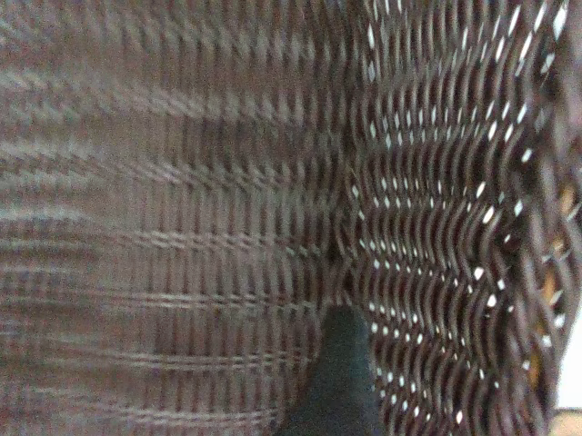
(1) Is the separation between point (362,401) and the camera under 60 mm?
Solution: no
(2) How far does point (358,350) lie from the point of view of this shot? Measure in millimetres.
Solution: 109 mm
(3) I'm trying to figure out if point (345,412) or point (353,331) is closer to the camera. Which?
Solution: point (345,412)
